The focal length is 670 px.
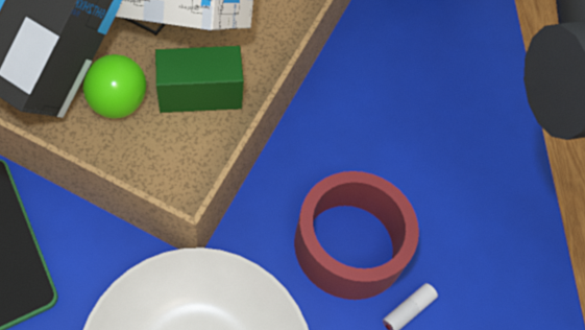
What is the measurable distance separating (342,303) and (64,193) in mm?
265

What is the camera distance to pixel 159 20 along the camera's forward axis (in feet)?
1.899

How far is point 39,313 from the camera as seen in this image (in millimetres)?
545

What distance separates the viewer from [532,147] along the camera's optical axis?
0.672 metres

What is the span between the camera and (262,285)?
1.817 feet

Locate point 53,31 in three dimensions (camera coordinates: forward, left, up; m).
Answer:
(0.538, 0.198, 0.110)

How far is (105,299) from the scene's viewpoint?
527mm

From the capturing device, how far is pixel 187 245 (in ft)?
1.864

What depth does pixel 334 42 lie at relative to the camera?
711mm

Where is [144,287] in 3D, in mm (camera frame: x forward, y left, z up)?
(548, 121, -100)

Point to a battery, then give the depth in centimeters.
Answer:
(410, 308), 56.9 centimeters

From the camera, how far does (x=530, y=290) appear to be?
0.603 meters
